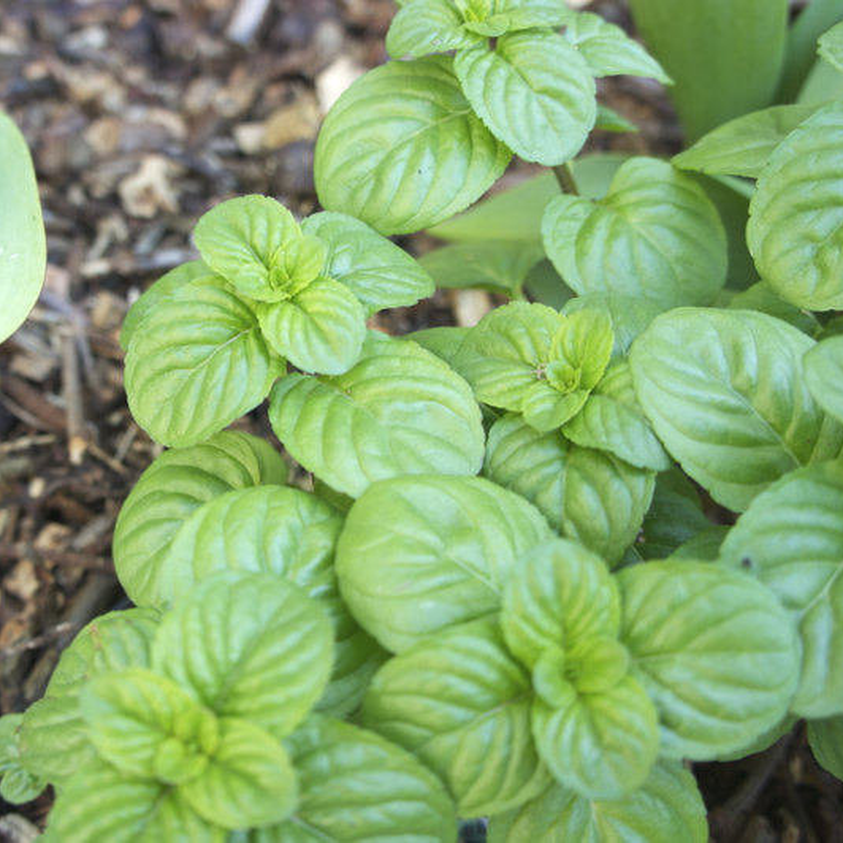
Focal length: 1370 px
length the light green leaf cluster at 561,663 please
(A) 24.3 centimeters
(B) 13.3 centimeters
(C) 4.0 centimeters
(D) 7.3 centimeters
(D)

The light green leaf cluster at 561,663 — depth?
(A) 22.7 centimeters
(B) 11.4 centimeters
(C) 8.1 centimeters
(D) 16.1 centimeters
(A)

